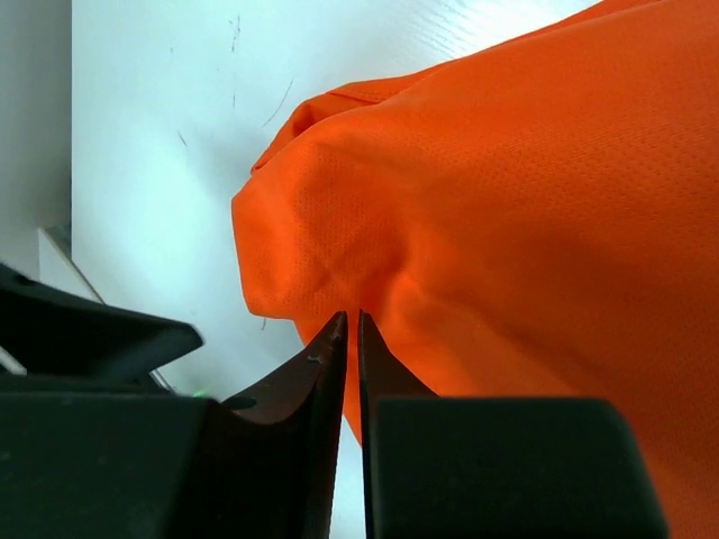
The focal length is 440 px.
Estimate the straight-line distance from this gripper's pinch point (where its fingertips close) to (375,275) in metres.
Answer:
0.022

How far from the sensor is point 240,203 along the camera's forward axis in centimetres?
17.3

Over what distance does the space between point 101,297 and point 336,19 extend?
418 mm

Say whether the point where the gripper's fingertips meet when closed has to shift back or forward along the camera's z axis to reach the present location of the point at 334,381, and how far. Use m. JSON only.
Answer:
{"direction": "back", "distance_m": 0.051}

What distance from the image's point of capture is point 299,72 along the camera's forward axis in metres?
0.237

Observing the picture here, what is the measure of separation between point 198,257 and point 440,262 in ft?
0.823

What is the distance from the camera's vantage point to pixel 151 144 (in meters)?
0.347

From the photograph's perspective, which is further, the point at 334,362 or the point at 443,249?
the point at 443,249

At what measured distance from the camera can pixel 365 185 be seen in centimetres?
14.3

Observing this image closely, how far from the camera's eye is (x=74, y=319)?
0.643 ft

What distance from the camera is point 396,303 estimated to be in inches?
6.64

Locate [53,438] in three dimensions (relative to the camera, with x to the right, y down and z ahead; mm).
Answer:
(-23, 13, 32)

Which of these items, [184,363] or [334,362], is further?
[184,363]

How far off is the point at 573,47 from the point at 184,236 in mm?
314

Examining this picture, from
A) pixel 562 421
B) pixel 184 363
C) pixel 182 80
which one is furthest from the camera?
pixel 184 363

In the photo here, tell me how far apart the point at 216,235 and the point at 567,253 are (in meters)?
0.265

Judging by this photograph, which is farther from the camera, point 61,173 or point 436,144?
point 61,173

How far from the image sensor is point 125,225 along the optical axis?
16.04 inches

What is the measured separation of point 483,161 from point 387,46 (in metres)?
0.119

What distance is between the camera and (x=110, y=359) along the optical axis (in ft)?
0.674

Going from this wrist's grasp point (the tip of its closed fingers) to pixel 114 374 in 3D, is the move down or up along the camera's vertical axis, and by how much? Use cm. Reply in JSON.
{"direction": "down", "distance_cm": 3.2}

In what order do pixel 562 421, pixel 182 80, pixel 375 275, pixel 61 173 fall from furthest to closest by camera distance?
1. pixel 61 173
2. pixel 182 80
3. pixel 375 275
4. pixel 562 421

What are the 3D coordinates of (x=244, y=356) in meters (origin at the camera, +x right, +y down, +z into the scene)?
(-0.096, 0.069, 0.337)

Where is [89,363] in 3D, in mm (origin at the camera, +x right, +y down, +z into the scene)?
(-131, 45, 204)

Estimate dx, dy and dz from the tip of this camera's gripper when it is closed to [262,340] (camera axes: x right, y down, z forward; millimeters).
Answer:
(-71, 35, 168)

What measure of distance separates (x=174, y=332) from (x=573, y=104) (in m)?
0.188

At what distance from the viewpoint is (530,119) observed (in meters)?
0.106
